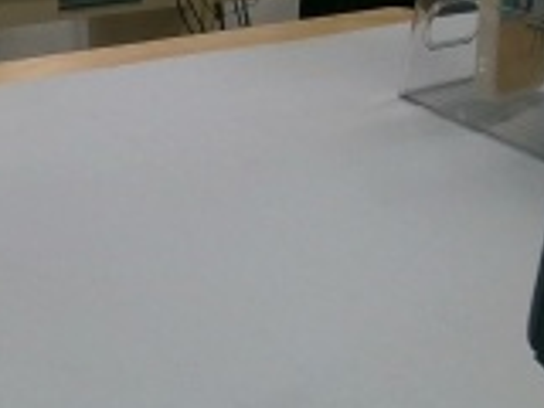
For point (x=107, y=35) and point (x=22, y=90), which is farther from the camera?
Answer: Point (x=107, y=35).
Which lies at a shorter distance from the camera: point (x=260, y=399) or point (x=260, y=188)?
Answer: Point (x=260, y=399).
What's the camera-distance offset of point (x=137, y=32) beyond point (x=113, y=256) in centimeters?
Answer: 163.2 centimeters.
